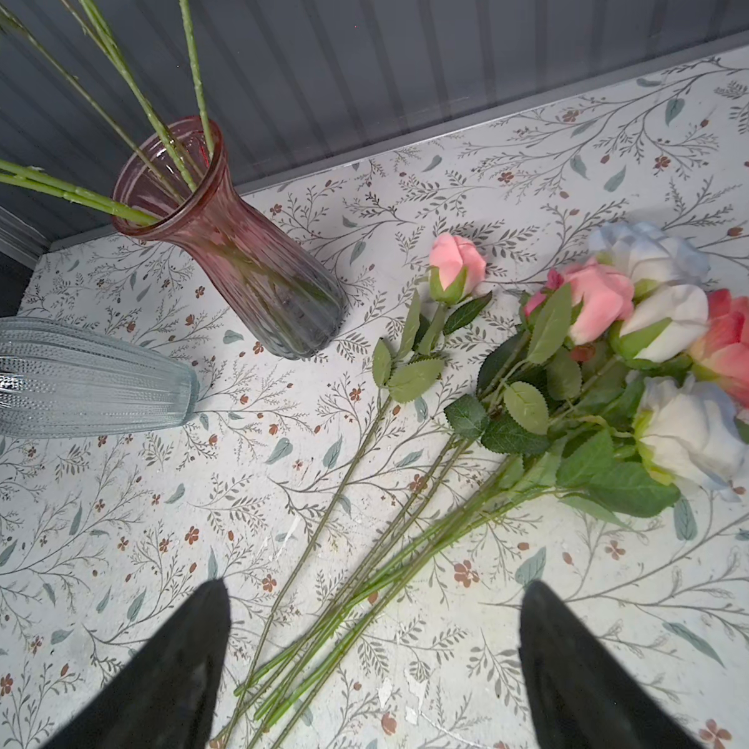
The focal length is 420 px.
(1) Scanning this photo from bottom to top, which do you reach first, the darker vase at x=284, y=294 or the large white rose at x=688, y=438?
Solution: the large white rose
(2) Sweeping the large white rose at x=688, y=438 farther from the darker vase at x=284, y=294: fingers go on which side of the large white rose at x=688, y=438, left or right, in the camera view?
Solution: left
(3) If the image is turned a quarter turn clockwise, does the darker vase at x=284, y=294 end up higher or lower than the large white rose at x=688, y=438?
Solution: higher
